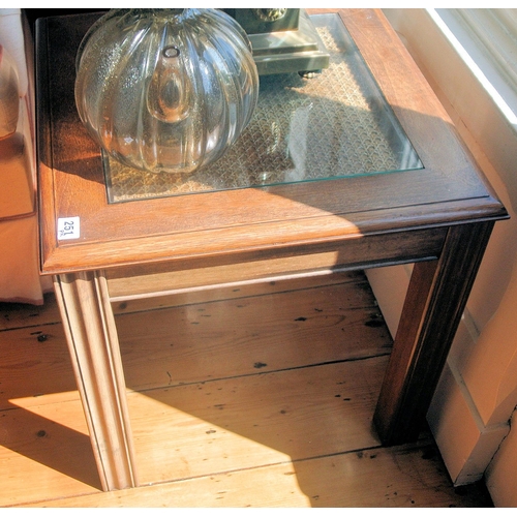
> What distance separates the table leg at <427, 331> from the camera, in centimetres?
About 140.1 centimetres
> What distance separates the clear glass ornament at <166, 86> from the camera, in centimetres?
About 118.0 centimetres
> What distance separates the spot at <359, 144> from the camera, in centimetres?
About 131.5 centimetres
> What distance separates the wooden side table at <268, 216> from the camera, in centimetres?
About 120.8 centimetres
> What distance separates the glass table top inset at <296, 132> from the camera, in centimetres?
About 133.3 centimetres
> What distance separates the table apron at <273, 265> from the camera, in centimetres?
About 125.2 centimetres
